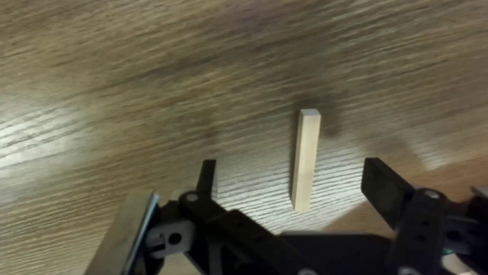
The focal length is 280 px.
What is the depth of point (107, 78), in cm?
15.0
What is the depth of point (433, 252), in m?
0.077
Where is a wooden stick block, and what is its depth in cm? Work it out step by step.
Position in the image: (309, 119)
Endpoints: (295, 159), (315, 161)
Size in the image = √((315 − 295)² + (161 − 159)²) = 20 px
Real size ≈ 1.2 cm
Depth = focal length × real size ÷ size in the image = 280 × 1.2 ÷ 20 = 16.8 cm
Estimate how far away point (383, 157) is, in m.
0.184
